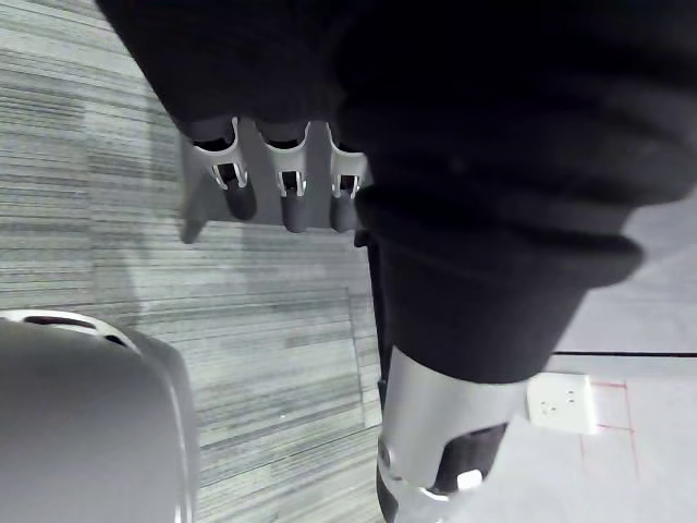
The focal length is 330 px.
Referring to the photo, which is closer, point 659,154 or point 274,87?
point 659,154

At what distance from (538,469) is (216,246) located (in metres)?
0.683

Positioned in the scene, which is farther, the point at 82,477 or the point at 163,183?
the point at 163,183

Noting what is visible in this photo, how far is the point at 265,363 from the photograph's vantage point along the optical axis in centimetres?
63.1

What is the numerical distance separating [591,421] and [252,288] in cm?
60.3

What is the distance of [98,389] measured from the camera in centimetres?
12.2

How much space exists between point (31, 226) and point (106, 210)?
0.093 meters

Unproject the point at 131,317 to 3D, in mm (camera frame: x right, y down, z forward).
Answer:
(-353, 72, 510)

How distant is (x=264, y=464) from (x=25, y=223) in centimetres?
54.3

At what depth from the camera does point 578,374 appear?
0.494 m

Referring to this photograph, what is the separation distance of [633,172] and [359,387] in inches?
30.16

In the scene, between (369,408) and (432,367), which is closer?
(432,367)

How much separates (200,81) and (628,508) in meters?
0.671

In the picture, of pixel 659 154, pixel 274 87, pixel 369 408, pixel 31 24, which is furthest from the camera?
pixel 369 408

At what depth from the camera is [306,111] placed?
8.8 centimetres

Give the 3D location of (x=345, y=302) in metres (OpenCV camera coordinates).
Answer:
(-0.025, 0.071, 0.754)

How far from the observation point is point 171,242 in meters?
0.555

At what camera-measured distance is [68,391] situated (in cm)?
11.4

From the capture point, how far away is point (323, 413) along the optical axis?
0.694m

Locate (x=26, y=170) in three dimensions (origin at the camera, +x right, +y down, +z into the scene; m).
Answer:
(-0.472, -0.145, 0.458)

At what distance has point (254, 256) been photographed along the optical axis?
0.638 m

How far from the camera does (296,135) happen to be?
0.404ft

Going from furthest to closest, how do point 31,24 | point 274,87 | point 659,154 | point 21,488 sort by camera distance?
point 31,24, point 21,488, point 274,87, point 659,154
